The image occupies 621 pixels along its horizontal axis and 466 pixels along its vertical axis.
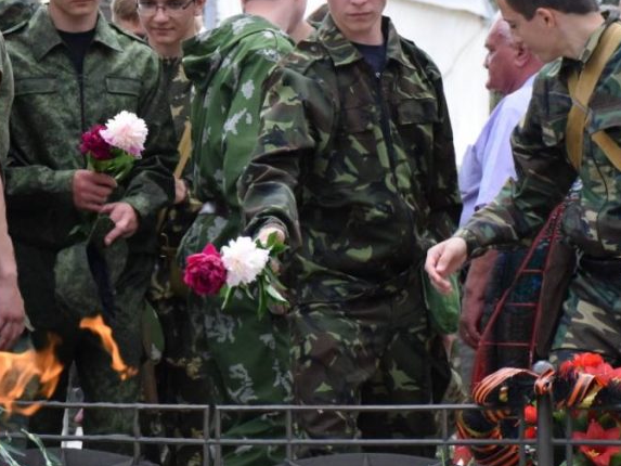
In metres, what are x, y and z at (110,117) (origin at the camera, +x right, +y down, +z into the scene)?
(-0.66, -0.38, 10.04)

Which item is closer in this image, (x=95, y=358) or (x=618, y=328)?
(x=618, y=328)

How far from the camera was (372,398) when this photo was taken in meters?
9.45

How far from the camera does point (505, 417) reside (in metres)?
7.79

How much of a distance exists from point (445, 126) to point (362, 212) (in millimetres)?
537

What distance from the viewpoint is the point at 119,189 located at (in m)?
10.1

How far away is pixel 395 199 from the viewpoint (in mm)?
9219

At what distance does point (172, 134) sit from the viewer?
10382 millimetres

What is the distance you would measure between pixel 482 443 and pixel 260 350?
7.36 ft

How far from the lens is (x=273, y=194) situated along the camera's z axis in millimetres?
8542

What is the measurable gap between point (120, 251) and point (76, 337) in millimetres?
326

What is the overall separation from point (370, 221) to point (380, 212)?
5 centimetres

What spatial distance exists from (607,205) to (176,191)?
96.6 inches

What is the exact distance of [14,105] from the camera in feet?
33.1

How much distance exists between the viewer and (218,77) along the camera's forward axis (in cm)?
993

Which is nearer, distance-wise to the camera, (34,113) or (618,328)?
(618,328)

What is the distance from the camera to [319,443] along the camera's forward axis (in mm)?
7795

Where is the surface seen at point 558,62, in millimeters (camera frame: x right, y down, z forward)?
(717, -494, 8793)

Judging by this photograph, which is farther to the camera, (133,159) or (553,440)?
(133,159)

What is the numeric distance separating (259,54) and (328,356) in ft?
3.87

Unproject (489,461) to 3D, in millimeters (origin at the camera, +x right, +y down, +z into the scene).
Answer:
(461, 588, 7852)
